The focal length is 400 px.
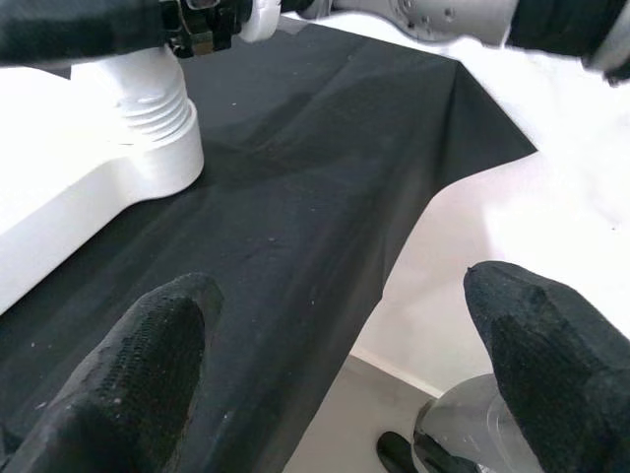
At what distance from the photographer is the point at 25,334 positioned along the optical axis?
0.677ft

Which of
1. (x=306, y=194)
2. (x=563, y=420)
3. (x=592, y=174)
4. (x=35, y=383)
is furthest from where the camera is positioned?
(x=592, y=174)

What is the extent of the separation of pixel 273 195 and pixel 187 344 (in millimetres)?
210

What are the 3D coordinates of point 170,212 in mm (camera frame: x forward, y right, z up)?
(267, -99, 18)

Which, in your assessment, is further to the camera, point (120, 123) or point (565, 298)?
point (120, 123)

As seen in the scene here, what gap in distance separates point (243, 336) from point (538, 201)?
36.8cm

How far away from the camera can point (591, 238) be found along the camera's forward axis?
442 mm

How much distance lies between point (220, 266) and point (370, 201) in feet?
0.380

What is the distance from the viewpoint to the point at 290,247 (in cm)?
25.5

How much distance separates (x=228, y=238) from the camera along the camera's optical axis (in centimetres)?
25.6

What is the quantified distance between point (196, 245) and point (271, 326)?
7.4 centimetres

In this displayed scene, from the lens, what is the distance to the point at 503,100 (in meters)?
0.377

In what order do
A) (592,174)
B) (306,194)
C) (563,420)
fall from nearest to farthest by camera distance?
(563,420) < (306,194) < (592,174)

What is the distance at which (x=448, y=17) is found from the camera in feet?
0.647

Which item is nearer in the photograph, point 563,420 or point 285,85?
point 563,420

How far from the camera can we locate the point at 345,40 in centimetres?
42.4

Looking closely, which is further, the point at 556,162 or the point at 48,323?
the point at 556,162

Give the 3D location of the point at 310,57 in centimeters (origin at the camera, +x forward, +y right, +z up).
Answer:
(40.1, -0.9, 18.3)

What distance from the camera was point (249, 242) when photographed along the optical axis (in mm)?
256

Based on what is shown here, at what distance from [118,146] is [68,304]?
0.095 metres

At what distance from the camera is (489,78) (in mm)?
368

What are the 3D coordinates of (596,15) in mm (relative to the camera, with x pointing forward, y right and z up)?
(170, 119, 96)

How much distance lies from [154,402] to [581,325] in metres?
0.072
